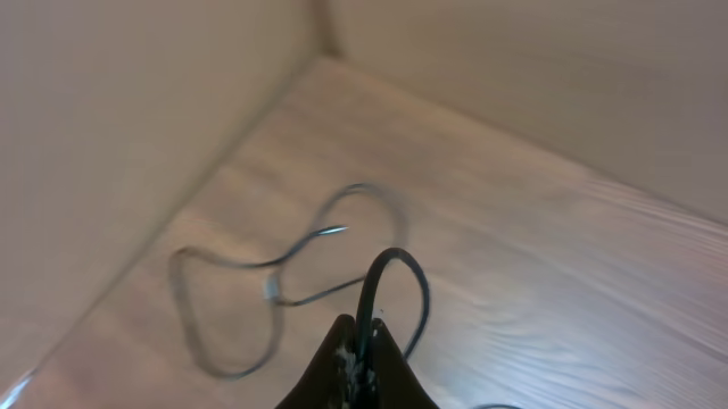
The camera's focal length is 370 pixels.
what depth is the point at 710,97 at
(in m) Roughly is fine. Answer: 0.37 metres
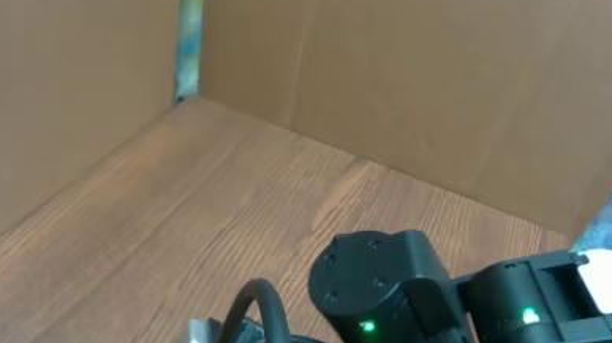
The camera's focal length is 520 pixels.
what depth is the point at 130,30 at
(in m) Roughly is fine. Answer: 0.84 metres
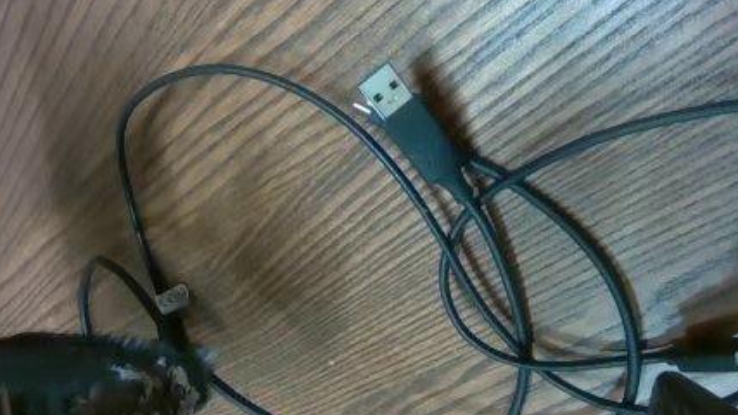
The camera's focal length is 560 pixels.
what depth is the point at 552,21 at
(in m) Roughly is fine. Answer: 0.16 metres
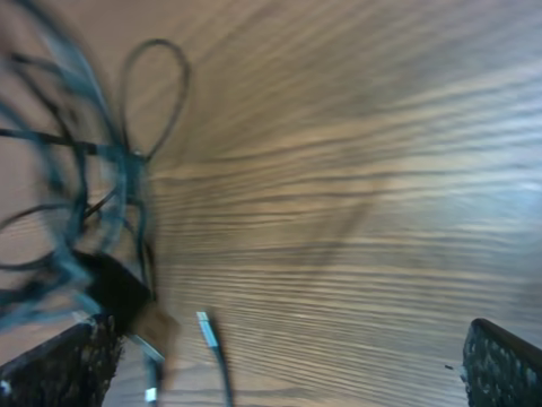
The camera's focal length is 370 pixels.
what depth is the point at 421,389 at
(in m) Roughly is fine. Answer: 0.18 metres
